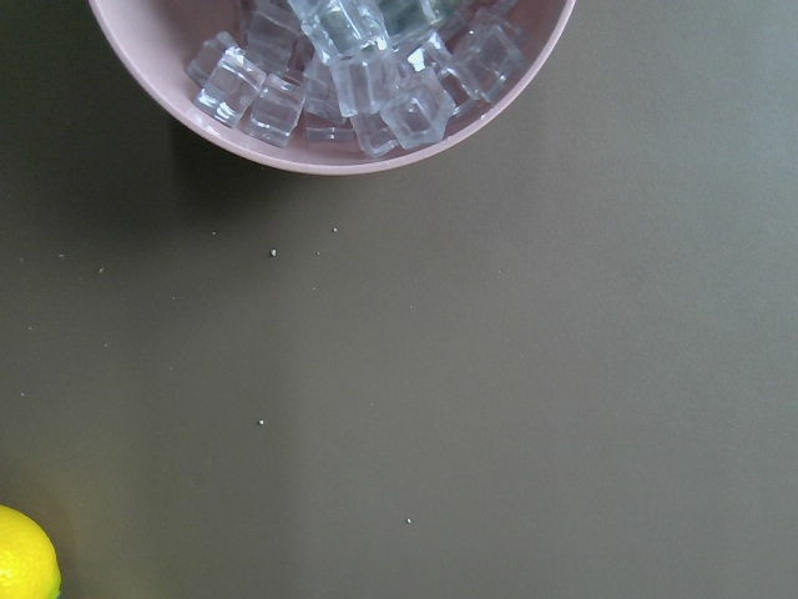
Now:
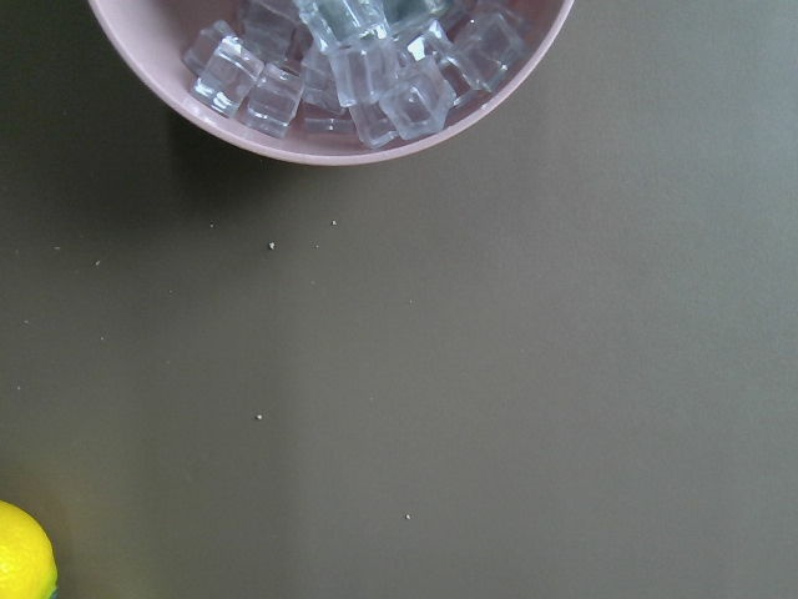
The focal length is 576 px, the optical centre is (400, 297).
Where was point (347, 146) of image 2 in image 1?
[348, 155]
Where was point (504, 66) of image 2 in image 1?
[502, 77]
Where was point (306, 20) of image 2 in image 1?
[307, 32]
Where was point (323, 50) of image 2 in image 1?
[325, 61]
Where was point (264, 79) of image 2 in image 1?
[267, 89]
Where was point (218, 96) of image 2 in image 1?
[222, 106]
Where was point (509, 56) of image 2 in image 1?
[507, 67]
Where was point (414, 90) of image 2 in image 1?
[414, 101]
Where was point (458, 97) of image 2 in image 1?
[457, 107]
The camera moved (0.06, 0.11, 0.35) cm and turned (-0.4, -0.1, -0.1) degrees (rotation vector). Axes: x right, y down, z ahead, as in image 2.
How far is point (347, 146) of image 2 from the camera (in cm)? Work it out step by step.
Match in image 1: (348, 155)
Lens distortion: small
Without the rotation = (348, 155) rotated by (0.4, 0.1, 0.1) degrees = (349, 151)
Disparity in y = 151 - 146 = 5 px, too small to triangulate
Estimated depth ~ 26.3 cm
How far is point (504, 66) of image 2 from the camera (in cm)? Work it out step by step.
Match in image 1: (502, 77)
Lens distortion: small
Without the rotation = (502, 77) rotated by (0.4, 0.1, 0.1) degrees = (504, 72)
Disparity in y = 72 - 66 = 6 px, too small to triangulate
Estimated depth ~ 23.0 cm
